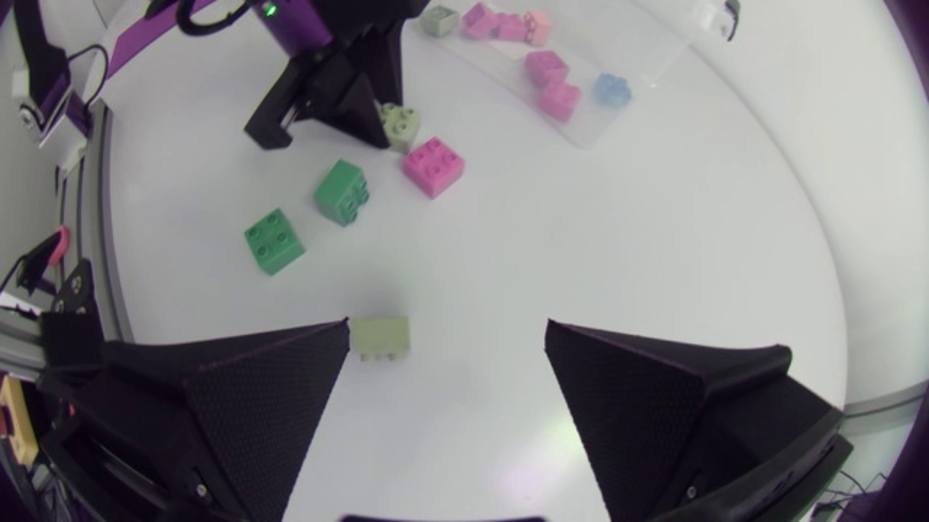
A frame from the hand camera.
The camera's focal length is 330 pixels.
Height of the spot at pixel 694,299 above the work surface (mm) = 0
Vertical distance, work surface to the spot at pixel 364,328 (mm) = 32
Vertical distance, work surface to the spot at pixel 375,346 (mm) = 32
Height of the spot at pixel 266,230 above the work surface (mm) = 19
